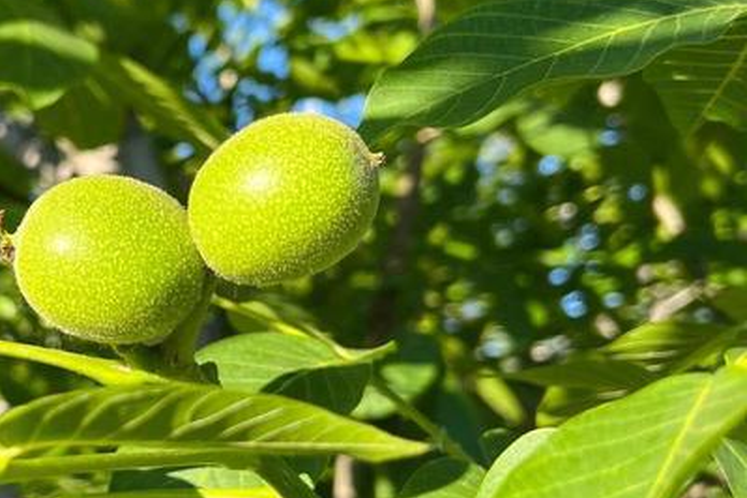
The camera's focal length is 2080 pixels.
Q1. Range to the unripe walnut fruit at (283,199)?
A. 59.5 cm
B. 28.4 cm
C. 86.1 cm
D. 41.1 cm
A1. D. 41.1 cm

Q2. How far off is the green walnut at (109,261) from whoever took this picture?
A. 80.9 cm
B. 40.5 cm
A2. B. 40.5 cm

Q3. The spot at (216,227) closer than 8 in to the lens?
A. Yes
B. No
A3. B. No

